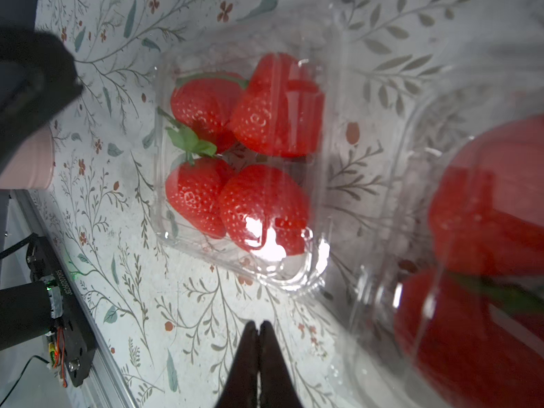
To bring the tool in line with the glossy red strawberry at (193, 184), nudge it left.
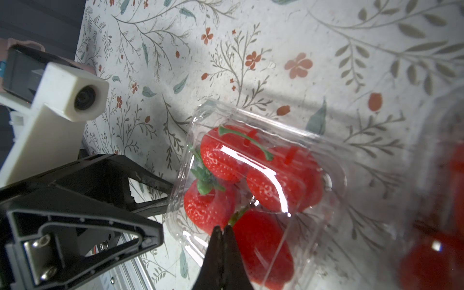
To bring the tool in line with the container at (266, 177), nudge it right.
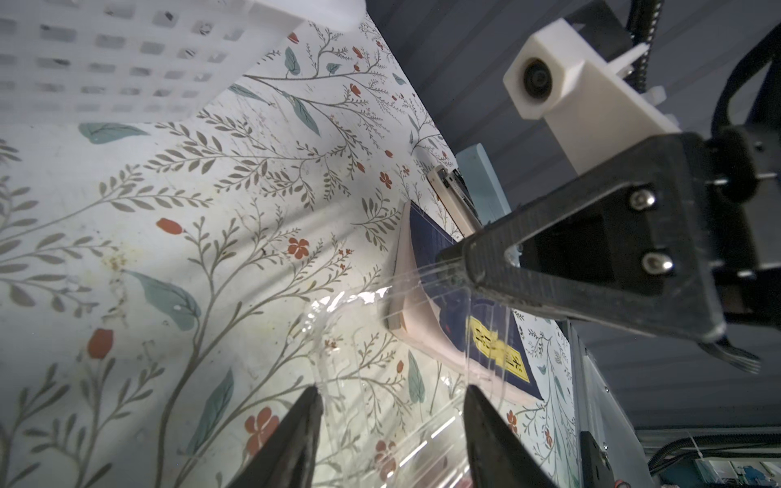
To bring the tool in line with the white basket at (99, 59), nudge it left.
